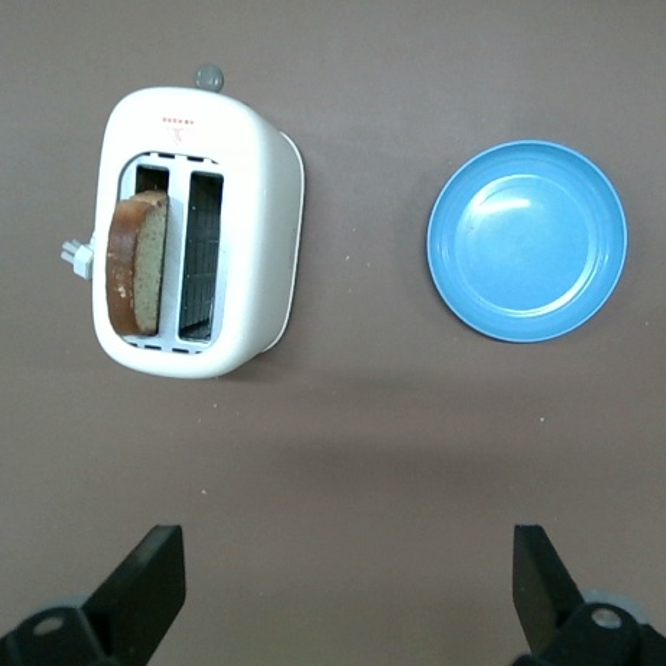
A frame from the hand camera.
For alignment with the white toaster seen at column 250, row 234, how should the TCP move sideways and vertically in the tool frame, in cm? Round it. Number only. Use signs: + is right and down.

-9, -11

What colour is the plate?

Bright blue

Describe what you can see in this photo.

A toaster with a slice of bread in one of its two slots sits on a plain surface, with an empty round plate to its right. Two dark gripper parts reach in from the bottom corners. A few small crumbs or specks are scattered on the surface.

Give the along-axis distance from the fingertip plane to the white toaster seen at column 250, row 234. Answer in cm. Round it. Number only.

27

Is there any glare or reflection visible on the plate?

Yes, light reflects off the plate's shiny surface, leaving a bright highlight.

